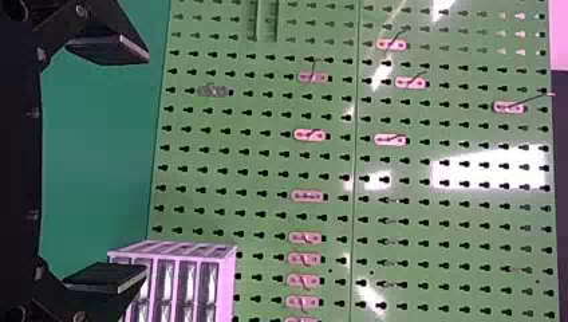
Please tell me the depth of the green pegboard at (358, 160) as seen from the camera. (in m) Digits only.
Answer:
0.709
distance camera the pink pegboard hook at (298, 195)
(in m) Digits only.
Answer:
0.705
